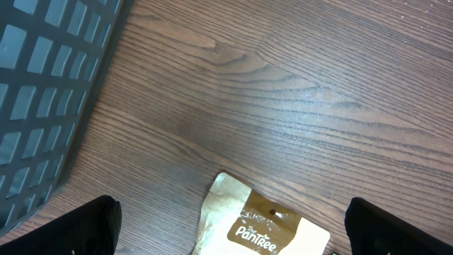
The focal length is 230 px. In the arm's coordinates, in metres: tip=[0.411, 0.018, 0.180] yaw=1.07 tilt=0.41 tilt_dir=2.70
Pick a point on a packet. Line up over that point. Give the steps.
Packet: at (248, 226)
Spot straight below the gripper: (231, 149)
Gap right in the image: about 0.019 m
Gap up in the image: about -0.085 m
Image right, in the arm's axes = (cos(yaw), sin(yaw)) = (cos(1.07), sin(1.07)) = (0.480, 0.877)
Image up, in the arm's axes = (-sin(yaw), cos(yaw)) = (-0.877, 0.480)
Move = gap right * image right + gap up * image up = 0.019 * (0.480, 0.877) + (-0.085) * (-0.877, 0.480) = (0.084, -0.024) m
Target = tip + move = (0.411, 0.018) + (0.084, -0.024) = (0.495, -0.006) m
Distance to move = sqrt(0.084^2 + (-0.024)^2) = 0.087 m
Already lined up (within 0.02 m)? 0.087 >= 0.02, so no
